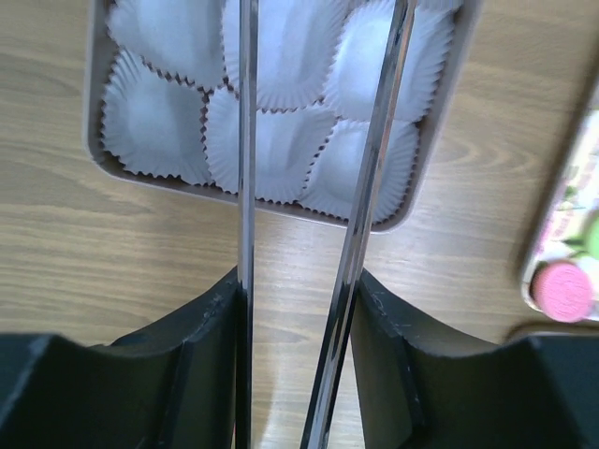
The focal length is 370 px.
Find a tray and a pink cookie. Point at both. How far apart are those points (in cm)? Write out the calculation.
Tray: pixel (100, 46), depth ≈ 18.9 cm
Pink cookie: pixel (562, 289), depth ≈ 27.8 cm
Offset in the image plane ≈ 33.7 cm
Depth offset = 27.8 − 18.9 = 8.9 cm
Distance = √(offset in the image plane² + depth offset²) = √(33.7² + 8.9²) = 34.9 cm
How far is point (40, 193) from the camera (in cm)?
25.3
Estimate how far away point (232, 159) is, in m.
0.237
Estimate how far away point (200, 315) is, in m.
0.091
